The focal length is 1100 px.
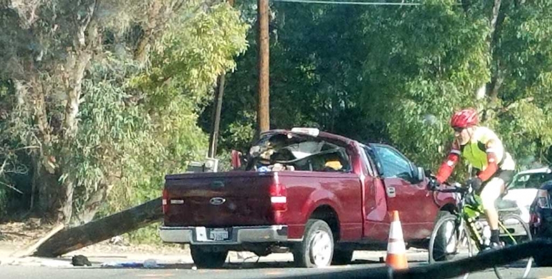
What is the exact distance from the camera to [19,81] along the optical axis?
2147 cm

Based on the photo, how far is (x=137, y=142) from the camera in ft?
72.0

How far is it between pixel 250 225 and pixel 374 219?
1948mm

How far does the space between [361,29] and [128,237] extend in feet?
31.2

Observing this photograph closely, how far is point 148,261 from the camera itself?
15.5 meters

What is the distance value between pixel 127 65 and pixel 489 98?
8.69m

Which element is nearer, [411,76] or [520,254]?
[520,254]

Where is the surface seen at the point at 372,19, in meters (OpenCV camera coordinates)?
(2.29, -2.86, 26.14)

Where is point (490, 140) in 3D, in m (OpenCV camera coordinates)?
(2.11, 0.01, 10.83)

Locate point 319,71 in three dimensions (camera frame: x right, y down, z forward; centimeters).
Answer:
(128, -200, 3250)

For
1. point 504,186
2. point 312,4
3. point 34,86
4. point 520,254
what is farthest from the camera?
point 312,4

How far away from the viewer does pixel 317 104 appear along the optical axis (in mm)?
32781

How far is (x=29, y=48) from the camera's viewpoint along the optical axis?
2098 cm

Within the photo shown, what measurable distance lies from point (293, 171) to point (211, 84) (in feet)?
36.6

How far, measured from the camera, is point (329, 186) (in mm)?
13383

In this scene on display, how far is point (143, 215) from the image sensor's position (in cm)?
1784

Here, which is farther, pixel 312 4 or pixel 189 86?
pixel 312 4

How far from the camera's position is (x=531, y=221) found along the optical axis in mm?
12977

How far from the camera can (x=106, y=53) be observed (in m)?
21.6

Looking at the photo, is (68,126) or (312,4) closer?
(68,126)

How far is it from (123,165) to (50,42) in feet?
9.46

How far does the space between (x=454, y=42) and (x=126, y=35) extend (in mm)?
6972

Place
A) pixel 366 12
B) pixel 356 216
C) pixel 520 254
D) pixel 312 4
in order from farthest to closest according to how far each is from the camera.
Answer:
pixel 312 4 → pixel 366 12 → pixel 356 216 → pixel 520 254
